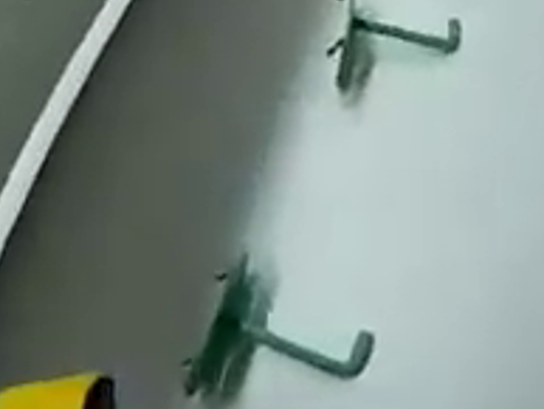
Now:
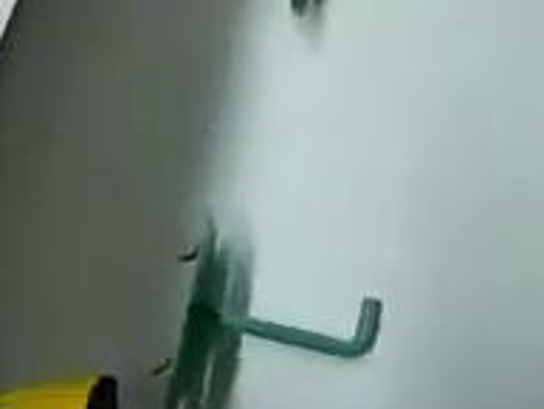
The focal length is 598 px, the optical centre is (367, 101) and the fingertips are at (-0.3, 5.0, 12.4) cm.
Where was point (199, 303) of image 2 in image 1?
[226, 315]
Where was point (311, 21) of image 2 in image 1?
[353, 99]
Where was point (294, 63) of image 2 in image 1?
[334, 133]
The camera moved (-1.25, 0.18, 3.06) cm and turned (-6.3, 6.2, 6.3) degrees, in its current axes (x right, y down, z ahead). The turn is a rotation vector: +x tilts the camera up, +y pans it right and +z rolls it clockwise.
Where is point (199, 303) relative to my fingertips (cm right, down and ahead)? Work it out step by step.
In image 1: (226, 315)
Lens distortion: too large to triangulate
Depth ≈ 12.2 cm
Right of the camera ≈ -3.7 cm
Down from the camera ≈ 4.4 cm
From the fingertips = (right, down, depth) - fingertips = (-3.7, 4.4, 12.2) - (-0.3, 5.0, 12.4) = (-3.4, -0.6, -0.2) cm
Would the fingertips close on that exact spot? maybe
